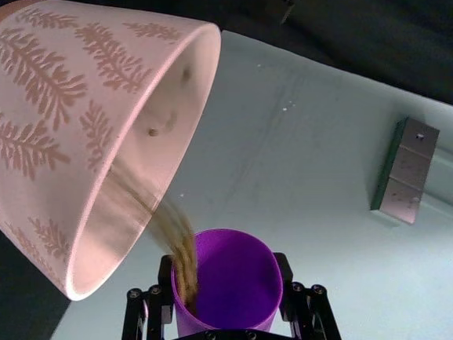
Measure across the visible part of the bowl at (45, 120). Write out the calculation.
True size ≈ 10.3 cm
Edge pixels: (51, 281), (92, 5)
Apparent size = √((92 − 51)² + (281 − 5)²) = 279 px
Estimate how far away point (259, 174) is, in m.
0.762
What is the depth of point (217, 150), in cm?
77.6
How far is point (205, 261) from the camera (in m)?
0.163
